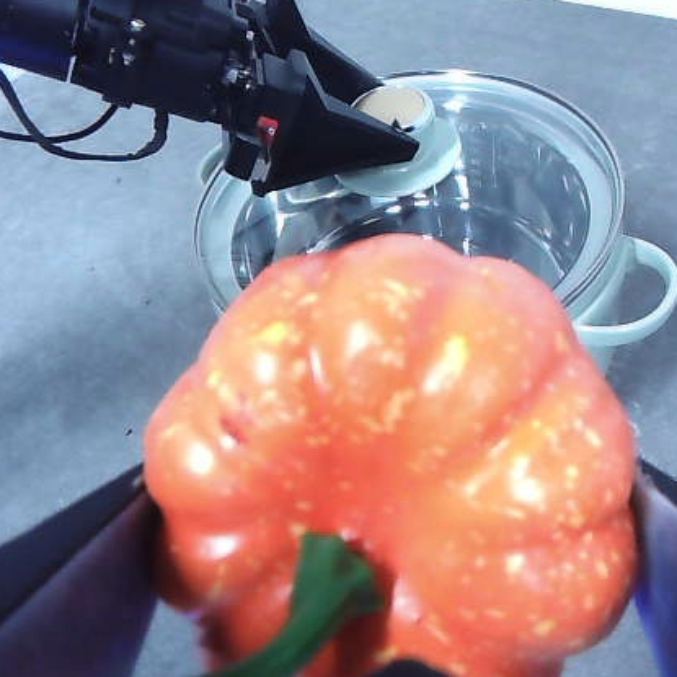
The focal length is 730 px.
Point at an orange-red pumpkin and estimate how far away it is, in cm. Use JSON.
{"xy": [392, 480], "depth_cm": 9.3}
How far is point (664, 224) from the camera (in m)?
0.56
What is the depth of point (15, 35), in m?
0.31
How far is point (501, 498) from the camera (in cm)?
9.0
